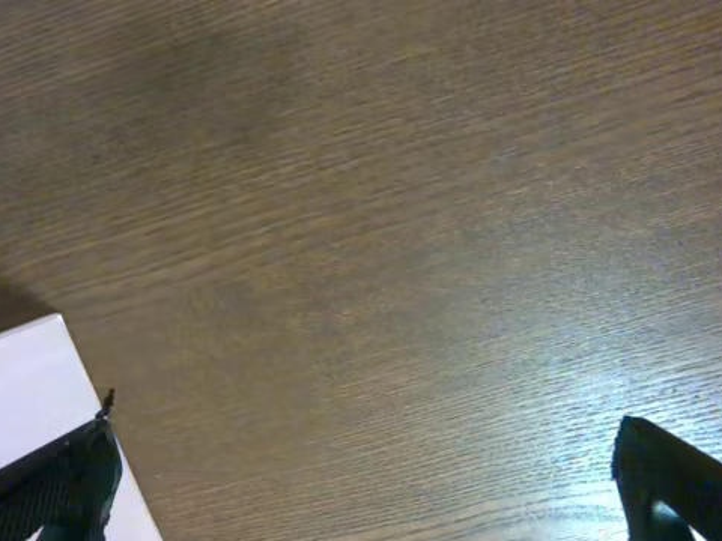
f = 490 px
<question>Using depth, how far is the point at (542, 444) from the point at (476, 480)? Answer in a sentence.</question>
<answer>That's roughly 4 centimetres.</answer>
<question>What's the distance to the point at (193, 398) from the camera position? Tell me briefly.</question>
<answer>Maybe 24 centimetres.</answer>
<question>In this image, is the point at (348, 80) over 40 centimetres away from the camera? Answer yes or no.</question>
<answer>no</answer>
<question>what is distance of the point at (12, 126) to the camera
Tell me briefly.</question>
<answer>22 centimetres, roughly.</answer>
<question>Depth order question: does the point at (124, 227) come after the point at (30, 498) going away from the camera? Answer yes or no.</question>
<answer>yes</answer>
